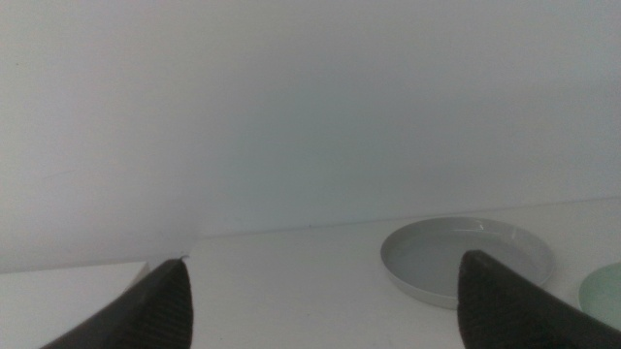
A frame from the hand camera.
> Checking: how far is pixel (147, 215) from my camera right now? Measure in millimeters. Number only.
660
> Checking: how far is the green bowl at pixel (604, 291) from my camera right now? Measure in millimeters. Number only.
426
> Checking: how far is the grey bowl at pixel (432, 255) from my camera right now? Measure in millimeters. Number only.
535
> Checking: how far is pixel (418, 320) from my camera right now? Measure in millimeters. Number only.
428
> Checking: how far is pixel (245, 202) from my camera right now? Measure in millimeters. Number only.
652
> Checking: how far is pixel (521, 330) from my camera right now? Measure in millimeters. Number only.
87
